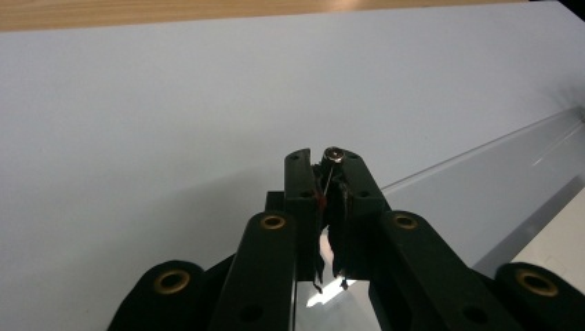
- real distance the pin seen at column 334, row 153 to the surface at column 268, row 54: 12.7 cm
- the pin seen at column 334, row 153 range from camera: 9.6 cm
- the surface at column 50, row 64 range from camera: 14.9 cm
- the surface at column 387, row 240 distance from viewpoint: 6.8 cm
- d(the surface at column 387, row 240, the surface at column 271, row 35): 18.1 cm
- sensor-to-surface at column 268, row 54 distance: 19.8 cm
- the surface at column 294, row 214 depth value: 8.1 cm
